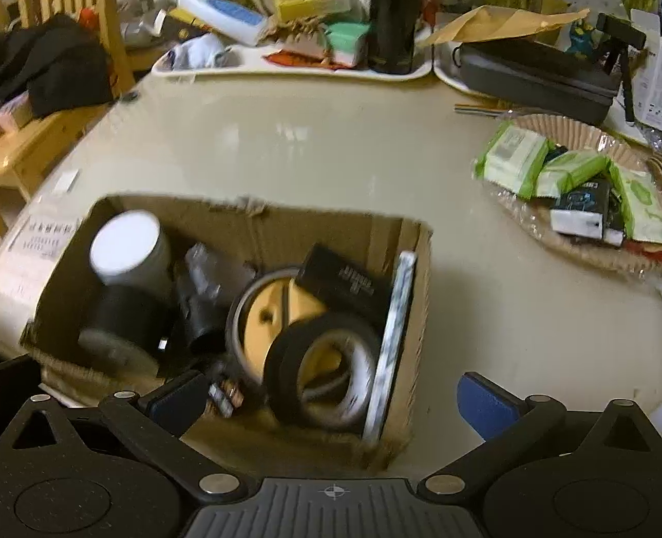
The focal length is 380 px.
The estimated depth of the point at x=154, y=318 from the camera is 21.9 cm.
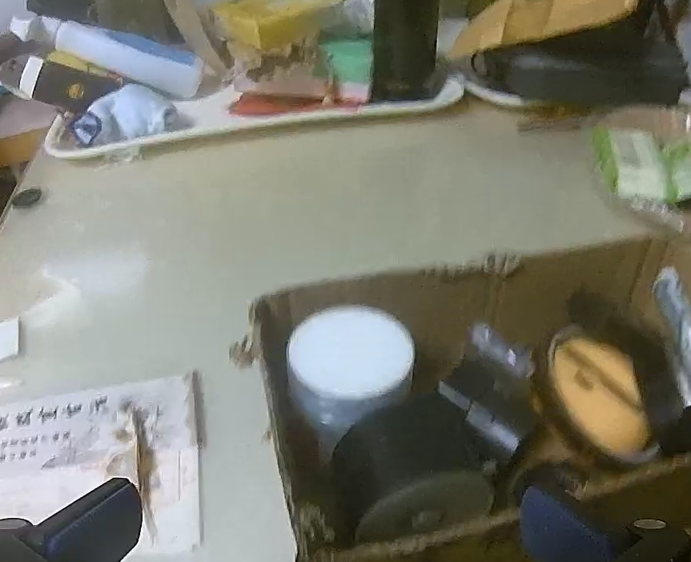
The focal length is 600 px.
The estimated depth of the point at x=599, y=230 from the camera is 43.0 cm.
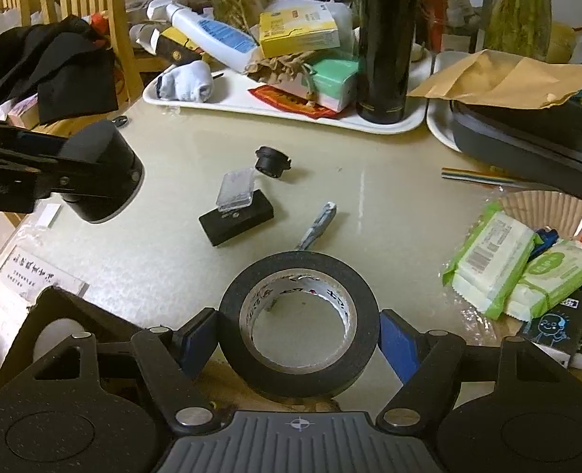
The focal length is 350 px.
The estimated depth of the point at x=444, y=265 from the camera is 29.8 cm.
